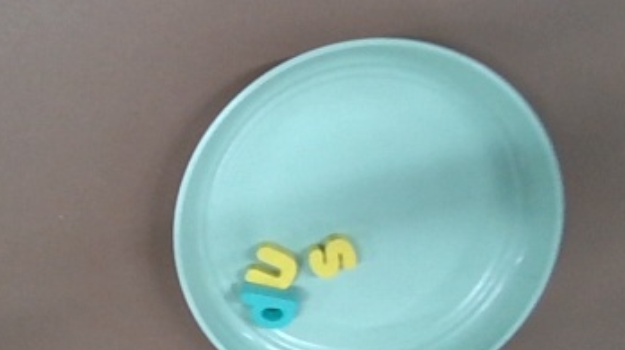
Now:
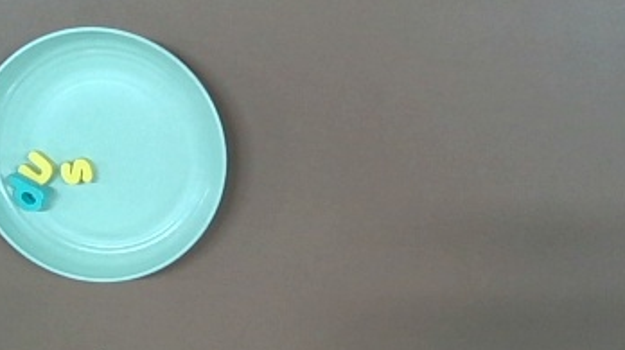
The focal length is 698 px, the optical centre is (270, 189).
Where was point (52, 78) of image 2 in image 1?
[269, 133]
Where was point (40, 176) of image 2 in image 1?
[280, 279]
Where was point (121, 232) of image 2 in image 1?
[407, 320]
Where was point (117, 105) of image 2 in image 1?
[371, 146]
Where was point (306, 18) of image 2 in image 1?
out of view
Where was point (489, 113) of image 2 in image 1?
out of view
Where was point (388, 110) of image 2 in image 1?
out of view
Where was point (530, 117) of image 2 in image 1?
out of view
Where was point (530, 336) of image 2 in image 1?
out of view
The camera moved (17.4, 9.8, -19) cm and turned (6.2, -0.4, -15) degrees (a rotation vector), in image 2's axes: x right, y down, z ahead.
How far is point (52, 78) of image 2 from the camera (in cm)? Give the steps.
In image 1: (269, 133)
Lens distortion: small
Corrected for the turn = (269, 133) rotated by (-6.2, 0.4, 15) degrees = (278, 210)
Disparity in x = 278 − 52 = 226 px
Pixels from centre = 278 − 270 = 8 px
Depth = (focal length × move right − pixels from centre × move ahead) / disparity = (698 × 17.4 − 8 × (-19)) / 226 = (12145.2 − (-152)) / 226 = 12297.2 / 226 = 54.4 cm
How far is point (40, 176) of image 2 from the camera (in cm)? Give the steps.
In image 1: (280, 279)
Lens distortion: small
Corrected for the turn = (280, 279) rotated by (-6.2, 0.4, 15) degrees = (251, 356)
Disparity in x = 251 − 40 = 211 px
Pixels from centre = 251 − 270 = -19 px
Depth = (focal length × move right − pixels from centre × move ahead) / disparity = (698 × 17.4 − (-19) × (-19)) / 211 = (12145.2 − 361) / 211 = 11784.2 / 211 = 55.8 cm
